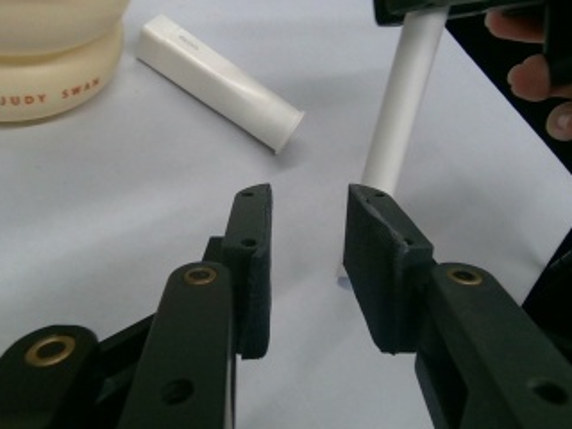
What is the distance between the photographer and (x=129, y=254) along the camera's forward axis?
14.8cm

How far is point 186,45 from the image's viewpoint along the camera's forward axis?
0.614ft

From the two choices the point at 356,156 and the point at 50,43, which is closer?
the point at 50,43

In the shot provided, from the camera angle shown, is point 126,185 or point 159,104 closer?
point 126,185

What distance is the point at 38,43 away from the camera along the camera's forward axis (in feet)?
0.388

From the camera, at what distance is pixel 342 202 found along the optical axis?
0.730 feet

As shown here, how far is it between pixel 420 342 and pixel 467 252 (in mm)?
207

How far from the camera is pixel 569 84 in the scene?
0.151 m

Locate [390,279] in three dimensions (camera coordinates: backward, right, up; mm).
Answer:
(-79, 21, -13)

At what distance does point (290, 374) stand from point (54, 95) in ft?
0.462

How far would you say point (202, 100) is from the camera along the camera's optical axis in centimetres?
19.8

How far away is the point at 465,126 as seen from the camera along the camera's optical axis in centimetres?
35.2

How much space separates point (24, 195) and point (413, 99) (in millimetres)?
142

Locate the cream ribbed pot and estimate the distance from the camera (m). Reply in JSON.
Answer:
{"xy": [11, 54], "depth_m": 0.118}

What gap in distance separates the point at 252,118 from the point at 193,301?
14.2cm

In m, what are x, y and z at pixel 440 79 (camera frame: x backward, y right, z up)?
(-0.372, 0.148, 0.130)

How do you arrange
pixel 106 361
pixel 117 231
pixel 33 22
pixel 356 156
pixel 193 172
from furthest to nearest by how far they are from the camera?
pixel 356 156 > pixel 193 172 > pixel 117 231 > pixel 33 22 > pixel 106 361

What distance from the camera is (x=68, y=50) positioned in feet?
0.435
